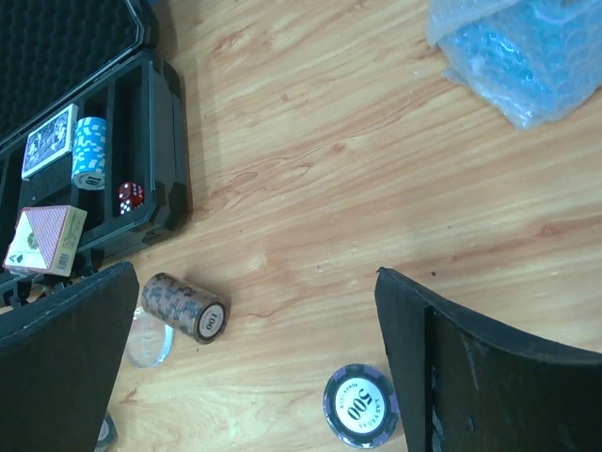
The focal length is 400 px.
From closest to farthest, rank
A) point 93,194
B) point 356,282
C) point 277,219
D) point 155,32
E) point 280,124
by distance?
point 356,282, point 277,219, point 280,124, point 93,194, point 155,32

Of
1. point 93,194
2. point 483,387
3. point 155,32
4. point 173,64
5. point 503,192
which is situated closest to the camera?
point 483,387

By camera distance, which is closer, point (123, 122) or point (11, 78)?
point (123, 122)

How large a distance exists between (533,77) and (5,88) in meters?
0.586

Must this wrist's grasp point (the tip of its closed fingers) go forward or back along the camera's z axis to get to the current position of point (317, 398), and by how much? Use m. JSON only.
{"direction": "forward", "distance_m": 0.138}

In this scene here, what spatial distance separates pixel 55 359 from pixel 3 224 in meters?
0.494

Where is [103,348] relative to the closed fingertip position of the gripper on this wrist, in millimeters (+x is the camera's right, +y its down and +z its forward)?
(-41, 19, -33)

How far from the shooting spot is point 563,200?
25.4 centimetres

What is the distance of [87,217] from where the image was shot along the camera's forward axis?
15.38 inches

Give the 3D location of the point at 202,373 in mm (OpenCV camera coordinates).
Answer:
(-83, 124, 334)

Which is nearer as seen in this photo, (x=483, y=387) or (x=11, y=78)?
(x=483, y=387)

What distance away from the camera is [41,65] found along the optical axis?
47.1 centimetres

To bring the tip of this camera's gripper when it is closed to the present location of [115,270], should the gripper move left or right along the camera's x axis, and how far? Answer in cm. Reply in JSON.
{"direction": "left", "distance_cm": 4.3}

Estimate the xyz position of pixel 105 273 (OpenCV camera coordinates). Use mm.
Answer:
(-62, 15, 123)

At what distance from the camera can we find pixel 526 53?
0.779 feet

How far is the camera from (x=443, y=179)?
291 millimetres

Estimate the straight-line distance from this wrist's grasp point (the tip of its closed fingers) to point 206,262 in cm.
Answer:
23.0

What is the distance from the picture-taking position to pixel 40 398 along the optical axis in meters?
0.084

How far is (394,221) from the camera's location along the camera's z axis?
29.8 cm

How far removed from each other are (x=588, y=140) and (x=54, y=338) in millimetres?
297

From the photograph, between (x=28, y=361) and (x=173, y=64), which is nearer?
(x=28, y=361)

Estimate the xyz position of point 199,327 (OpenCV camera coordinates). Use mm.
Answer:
(-79, 79, 310)

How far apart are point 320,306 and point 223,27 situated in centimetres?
33.8

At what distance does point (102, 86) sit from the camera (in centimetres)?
44.1

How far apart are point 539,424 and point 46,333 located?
0.095m

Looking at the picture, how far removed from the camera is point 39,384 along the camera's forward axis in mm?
84

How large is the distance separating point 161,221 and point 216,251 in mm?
57
